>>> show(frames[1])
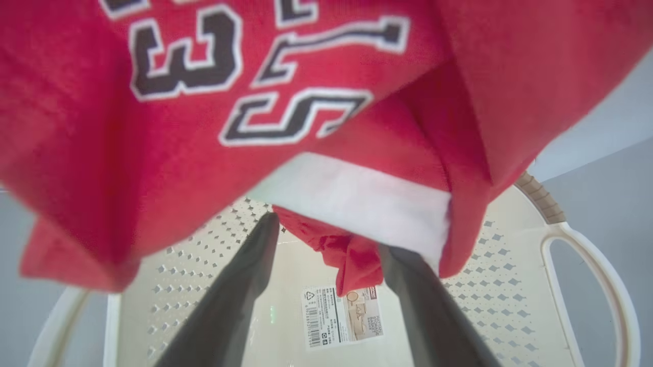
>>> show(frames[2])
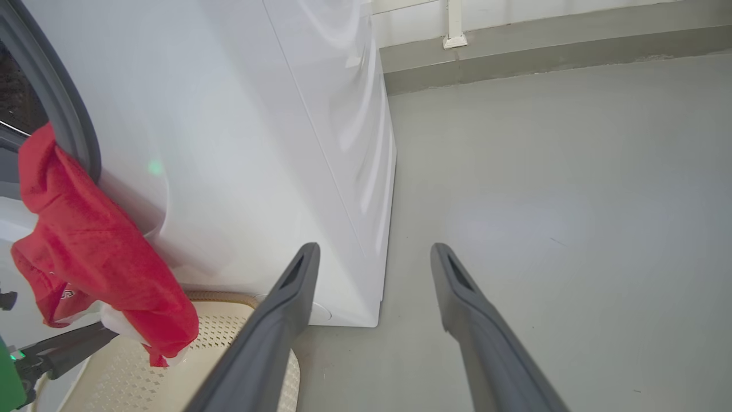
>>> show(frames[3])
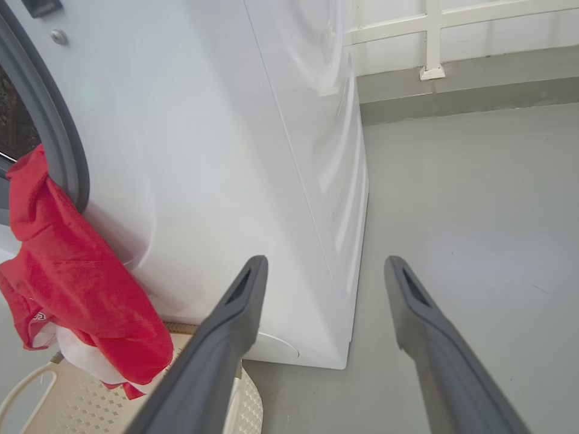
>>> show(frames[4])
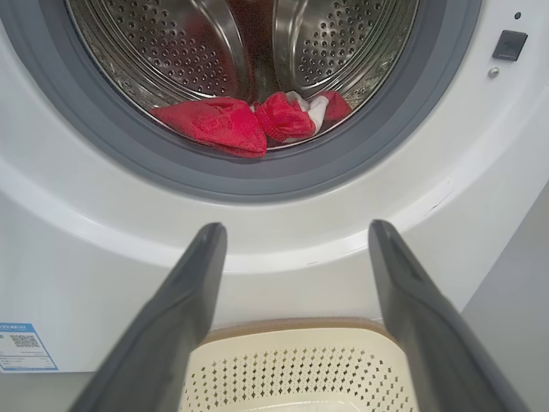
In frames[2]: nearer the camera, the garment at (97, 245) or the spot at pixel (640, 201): the garment at (97, 245)
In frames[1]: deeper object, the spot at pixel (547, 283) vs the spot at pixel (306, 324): the spot at pixel (306, 324)
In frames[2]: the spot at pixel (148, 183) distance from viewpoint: 0.24 m
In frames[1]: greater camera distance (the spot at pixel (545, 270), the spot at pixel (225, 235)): the spot at pixel (225, 235)
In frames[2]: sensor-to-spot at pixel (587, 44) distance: 0.72 m
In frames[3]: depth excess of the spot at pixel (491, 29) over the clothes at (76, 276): 0.61 m
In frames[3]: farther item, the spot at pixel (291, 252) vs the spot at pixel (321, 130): the spot at pixel (321, 130)
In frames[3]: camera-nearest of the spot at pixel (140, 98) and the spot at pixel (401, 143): the spot at pixel (140, 98)
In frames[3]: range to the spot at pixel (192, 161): 0.21 m
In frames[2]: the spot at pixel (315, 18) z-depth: 0.23 m
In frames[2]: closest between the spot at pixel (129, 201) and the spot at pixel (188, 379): the spot at pixel (129, 201)
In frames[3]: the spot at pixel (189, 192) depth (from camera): 0.23 m
